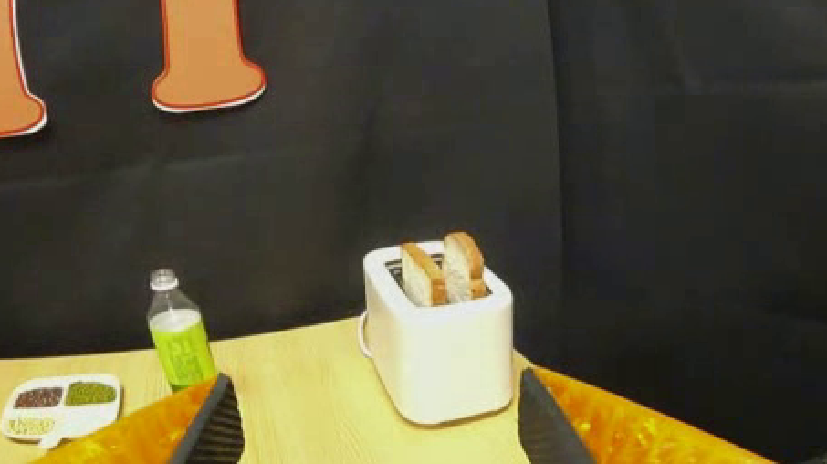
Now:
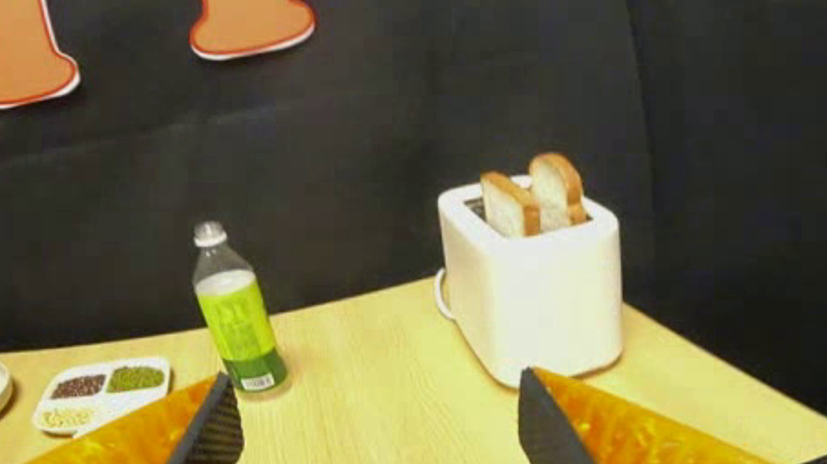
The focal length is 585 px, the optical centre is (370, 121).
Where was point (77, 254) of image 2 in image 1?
[36, 278]
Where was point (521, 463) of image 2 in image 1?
out of view
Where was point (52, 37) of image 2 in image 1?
[23, 78]
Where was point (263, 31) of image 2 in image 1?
[218, 89]
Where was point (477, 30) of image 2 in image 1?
[414, 96]
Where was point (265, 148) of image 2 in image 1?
[212, 194]
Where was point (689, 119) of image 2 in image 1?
[602, 188]
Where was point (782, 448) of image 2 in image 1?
out of view
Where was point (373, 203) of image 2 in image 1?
[308, 248]
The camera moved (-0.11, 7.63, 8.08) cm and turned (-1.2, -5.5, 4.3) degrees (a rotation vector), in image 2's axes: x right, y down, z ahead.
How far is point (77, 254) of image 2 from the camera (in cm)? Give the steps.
Same point in image 1: (36, 278)
Lens distortion: too large to triangulate
Estimated depth ≈ 73.4 cm
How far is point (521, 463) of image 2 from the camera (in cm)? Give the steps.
Same point in image 1: out of view, so can't triangulate
Estimated depth ≈ 36.2 cm
